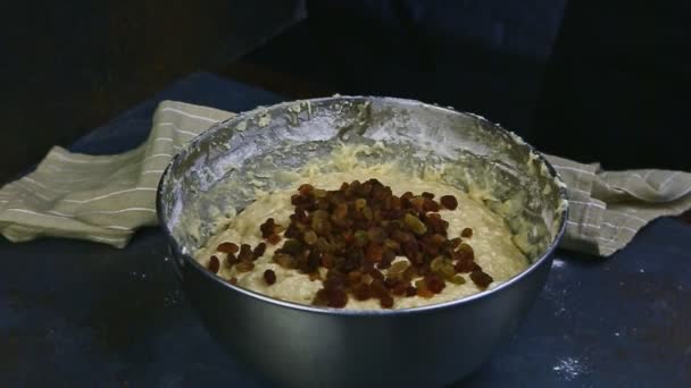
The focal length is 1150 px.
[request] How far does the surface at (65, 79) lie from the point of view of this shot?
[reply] 104.2 centimetres
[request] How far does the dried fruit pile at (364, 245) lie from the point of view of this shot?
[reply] 69.7 centimetres
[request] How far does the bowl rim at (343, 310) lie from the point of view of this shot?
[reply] 58.7 centimetres
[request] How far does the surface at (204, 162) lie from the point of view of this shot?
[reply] 76.3 centimetres
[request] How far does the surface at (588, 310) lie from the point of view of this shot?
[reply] 75.2 centimetres
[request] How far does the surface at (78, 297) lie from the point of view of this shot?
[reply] 75.6 centimetres
